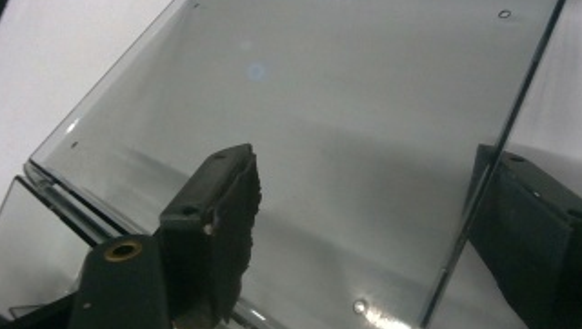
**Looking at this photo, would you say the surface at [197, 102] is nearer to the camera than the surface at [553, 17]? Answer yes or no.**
No.

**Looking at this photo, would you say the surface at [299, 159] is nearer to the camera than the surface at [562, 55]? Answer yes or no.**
No.

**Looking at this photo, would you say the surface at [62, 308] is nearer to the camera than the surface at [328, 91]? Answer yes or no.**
Yes.

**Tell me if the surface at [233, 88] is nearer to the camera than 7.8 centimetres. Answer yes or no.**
No.

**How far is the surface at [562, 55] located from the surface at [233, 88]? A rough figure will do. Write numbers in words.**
Thirteen centimetres.

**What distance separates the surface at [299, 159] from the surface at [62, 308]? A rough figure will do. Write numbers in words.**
Nine centimetres.

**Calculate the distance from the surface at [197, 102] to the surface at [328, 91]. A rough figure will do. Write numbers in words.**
Seven centimetres.

